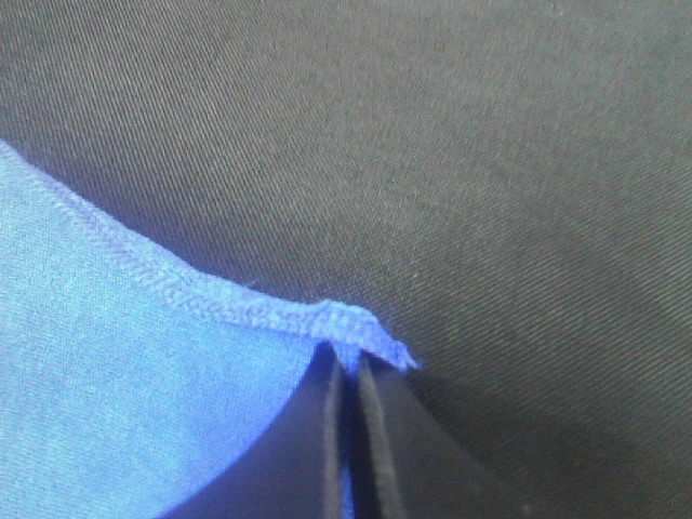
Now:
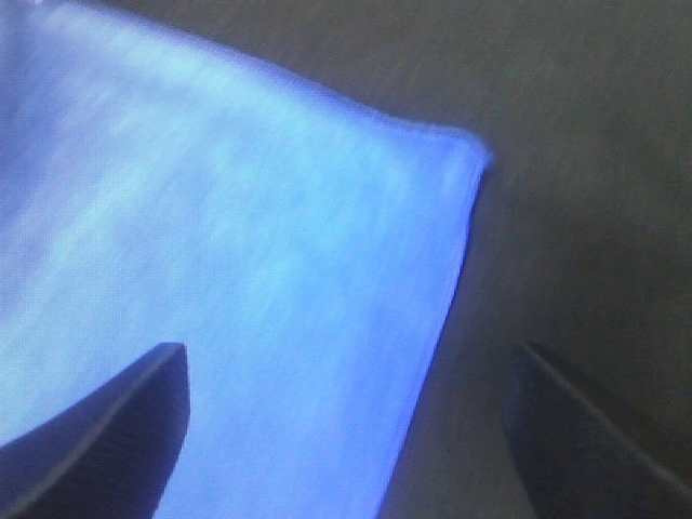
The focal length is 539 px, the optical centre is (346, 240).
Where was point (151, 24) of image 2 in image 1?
out of view
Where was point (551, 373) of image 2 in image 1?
on the gripper
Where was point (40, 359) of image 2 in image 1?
out of view
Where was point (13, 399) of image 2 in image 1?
out of view
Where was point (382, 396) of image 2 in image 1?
out of view
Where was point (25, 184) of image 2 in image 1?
out of view
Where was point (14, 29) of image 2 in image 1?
out of view
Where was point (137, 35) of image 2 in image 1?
out of view
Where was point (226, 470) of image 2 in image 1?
out of view
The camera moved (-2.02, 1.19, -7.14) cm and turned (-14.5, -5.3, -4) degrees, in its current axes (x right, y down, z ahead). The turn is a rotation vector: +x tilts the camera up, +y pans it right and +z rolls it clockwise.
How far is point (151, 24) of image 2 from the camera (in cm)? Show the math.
Match in image 1: out of view, so can't triangulate
Depth by eye ≈ 28.8 cm
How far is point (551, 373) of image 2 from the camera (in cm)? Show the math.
Match in image 1: it moves with the camera, so can't triangulate
Depth by eye ≈ 10.1 cm
